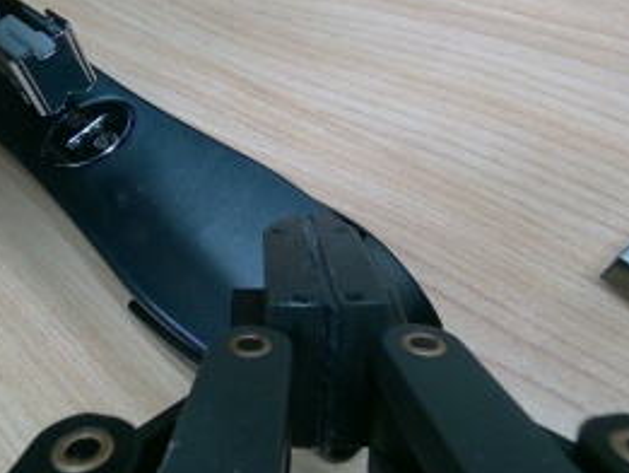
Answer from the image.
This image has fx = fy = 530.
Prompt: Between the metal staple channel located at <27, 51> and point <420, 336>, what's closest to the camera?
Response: point <420, 336>

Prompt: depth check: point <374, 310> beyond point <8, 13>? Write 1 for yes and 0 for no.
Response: 0

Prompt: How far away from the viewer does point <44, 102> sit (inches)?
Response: ~5.1 in

